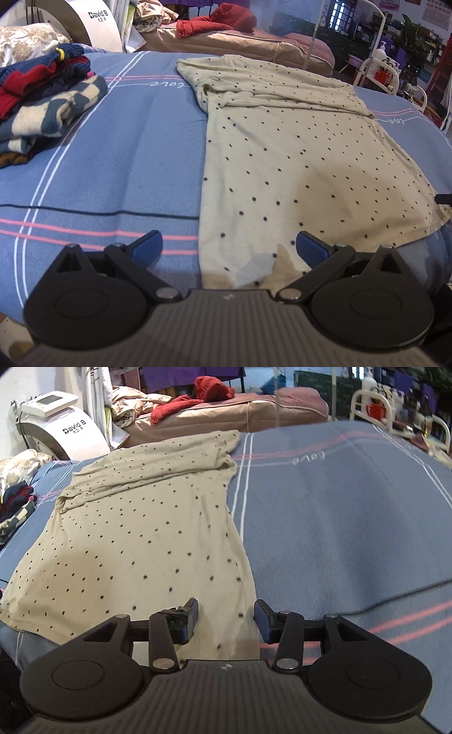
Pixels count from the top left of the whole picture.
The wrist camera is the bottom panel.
Operator: Pixel (336, 563) or pixel (172, 554), farther from camera?
Robot: pixel (172, 554)
Operator: please estimate depth for the bedspread at (339, 524)
A rough figure will do.
Robot: about 0.21 m
Operator: how far away is pixel (336, 563) from the bedspread at (339, 524)
A rough figure will do.
Robot: about 0.05 m
Operator: how far away is pixel (310, 433) from the camera in this shot
A rough figure will do.
Robot: about 0.37 m
Operator: Which one is less deep in the scene, pixel (289, 444) or pixel (228, 593)?
Robot: pixel (228, 593)
Operator: Work out whether pixel (393, 503) or pixel (233, 428) is the more distant one.
Robot: pixel (233, 428)
Operator: Tell me the distance between pixel (172, 554) and pixel (393, 503). A rough figure will do.
Robot: about 0.25 m
